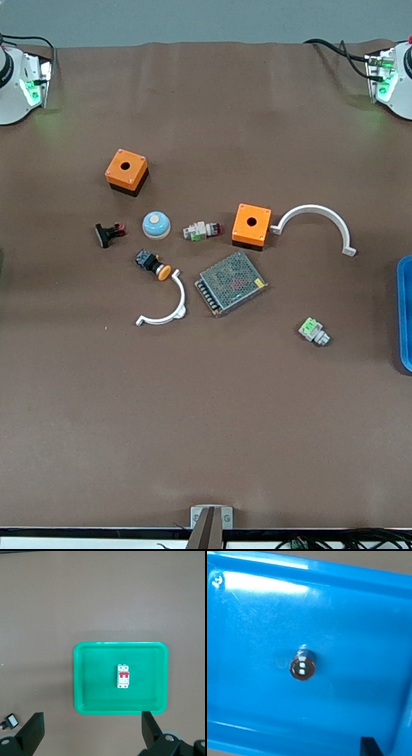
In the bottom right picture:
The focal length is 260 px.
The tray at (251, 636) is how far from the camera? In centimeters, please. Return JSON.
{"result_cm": 34.3}

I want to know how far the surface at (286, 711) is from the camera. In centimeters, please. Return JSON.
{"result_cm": 36.3}

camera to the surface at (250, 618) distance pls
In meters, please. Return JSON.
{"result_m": 0.339}

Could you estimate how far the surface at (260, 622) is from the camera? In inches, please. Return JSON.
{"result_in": 13.3}

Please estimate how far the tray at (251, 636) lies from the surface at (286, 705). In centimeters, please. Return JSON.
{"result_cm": 10.7}

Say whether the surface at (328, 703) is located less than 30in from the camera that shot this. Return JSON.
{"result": true}

